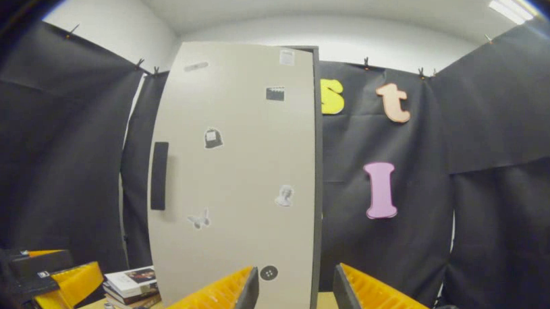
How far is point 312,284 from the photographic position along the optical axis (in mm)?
424

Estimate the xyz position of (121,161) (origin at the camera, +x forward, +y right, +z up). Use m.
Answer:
(1.054, -0.910, -0.008)

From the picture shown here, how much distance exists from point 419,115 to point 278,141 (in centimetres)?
97.5

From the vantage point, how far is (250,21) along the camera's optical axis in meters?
1.564

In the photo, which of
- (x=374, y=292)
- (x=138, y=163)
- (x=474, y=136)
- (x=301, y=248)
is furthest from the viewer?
(x=138, y=163)

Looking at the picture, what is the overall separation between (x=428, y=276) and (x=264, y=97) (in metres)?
1.250

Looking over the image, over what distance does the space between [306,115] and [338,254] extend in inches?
31.43

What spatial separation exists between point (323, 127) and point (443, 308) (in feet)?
3.572

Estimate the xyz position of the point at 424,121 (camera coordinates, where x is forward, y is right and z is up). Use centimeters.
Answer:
(100.3, 83.2, 24.5)

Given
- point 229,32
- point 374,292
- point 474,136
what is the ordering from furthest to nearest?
point 229,32 → point 474,136 → point 374,292

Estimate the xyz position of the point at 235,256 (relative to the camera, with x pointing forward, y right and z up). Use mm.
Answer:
(421, -92, -248)

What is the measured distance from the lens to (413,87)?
107.9 centimetres

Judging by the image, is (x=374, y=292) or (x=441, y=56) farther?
(x=441, y=56)

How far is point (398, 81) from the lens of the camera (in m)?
1.113

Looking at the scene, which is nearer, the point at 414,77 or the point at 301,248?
the point at 301,248

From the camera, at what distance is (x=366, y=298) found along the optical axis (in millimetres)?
81

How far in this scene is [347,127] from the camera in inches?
43.17

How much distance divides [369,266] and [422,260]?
30.3 centimetres

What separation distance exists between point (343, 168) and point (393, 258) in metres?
0.596

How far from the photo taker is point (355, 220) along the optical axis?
0.942 m

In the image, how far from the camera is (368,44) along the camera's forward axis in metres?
1.259

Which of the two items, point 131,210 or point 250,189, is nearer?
point 250,189

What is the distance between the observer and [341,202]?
3.213 ft
